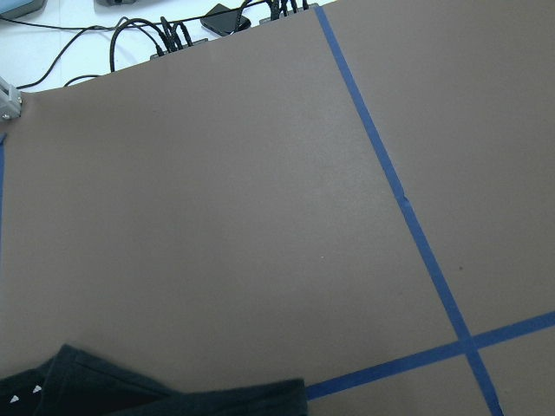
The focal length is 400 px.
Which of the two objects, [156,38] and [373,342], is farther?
[156,38]

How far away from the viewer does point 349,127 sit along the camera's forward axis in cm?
40.7

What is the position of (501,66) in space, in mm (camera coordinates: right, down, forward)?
(229, -144, 410)

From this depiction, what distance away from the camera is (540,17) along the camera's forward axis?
0.429 m

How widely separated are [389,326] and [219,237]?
0.555 ft

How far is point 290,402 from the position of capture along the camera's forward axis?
31.0 centimetres

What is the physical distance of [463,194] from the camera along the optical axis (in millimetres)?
360

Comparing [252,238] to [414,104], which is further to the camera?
[414,104]

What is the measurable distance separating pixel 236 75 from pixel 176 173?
0.136 m

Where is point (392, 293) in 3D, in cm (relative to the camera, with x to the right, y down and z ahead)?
(9.5, 7.2, 33.4)

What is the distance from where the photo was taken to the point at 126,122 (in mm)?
452

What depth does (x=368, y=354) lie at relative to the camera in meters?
0.317

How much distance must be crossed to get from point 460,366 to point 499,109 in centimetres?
24.5

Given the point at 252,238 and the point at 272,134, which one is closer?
the point at 252,238

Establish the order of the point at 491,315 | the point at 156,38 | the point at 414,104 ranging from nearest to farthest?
the point at 491,315
the point at 414,104
the point at 156,38

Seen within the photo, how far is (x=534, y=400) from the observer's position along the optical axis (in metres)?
0.288

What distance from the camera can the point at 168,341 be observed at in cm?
34.4

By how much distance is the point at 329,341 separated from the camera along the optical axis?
0.325 metres

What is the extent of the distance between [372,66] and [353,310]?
0.263 meters

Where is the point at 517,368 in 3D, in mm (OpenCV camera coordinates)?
(178, 121, 298)

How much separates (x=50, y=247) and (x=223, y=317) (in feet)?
0.642

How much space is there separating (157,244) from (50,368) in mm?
135

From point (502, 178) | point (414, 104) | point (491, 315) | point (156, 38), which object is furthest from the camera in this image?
point (156, 38)
